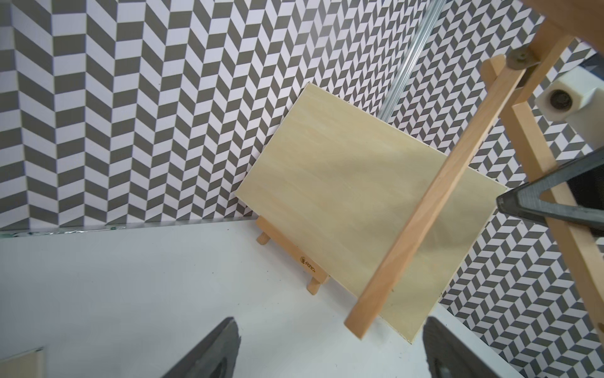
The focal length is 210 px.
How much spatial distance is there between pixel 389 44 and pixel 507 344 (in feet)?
2.747

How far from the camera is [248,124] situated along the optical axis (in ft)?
1.463

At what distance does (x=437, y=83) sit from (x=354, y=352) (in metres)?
0.719

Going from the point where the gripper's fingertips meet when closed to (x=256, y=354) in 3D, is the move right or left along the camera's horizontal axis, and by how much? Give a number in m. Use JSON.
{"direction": "left", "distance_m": 0.075}

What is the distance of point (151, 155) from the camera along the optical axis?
1.171 ft

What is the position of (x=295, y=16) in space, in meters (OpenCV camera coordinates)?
(-0.033, -0.316, 0.394)

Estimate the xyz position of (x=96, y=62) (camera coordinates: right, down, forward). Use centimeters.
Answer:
(-27.5, -16.0, 26.7)

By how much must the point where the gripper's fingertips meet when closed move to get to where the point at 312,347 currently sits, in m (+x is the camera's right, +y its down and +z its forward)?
(-0.003, 0.162, 0.224)

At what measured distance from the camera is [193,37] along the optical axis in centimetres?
31.5

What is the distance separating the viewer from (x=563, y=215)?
6.45 inches

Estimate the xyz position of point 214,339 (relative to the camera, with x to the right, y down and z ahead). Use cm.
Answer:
(-3.7, 4.9, 7.8)

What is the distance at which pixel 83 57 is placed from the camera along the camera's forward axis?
0.258 metres

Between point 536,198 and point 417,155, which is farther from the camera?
point 417,155

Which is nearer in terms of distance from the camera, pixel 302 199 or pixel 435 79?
pixel 302 199

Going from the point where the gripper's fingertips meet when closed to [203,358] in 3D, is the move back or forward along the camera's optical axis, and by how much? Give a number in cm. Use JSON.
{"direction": "back", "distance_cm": 2.5}

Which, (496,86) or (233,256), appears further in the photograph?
(233,256)

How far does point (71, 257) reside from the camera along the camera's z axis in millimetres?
284

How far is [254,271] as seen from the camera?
15.55 inches

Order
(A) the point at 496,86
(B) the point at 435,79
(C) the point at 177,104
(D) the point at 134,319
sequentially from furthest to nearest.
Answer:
(B) the point at 435,79
(C) the point at 177,104
(D) the point at 134,319
(A) the point at 496,86

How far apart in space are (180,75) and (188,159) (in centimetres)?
13.6

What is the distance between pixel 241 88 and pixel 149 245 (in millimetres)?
305

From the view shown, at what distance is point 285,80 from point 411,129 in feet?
1.512

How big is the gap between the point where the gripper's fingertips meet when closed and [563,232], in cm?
22.4

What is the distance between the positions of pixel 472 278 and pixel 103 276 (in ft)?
2.666

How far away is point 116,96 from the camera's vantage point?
0.294 m

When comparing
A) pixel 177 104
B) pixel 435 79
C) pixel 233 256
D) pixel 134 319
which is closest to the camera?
pixel 134 319

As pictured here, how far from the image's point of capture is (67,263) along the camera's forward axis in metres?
0.275
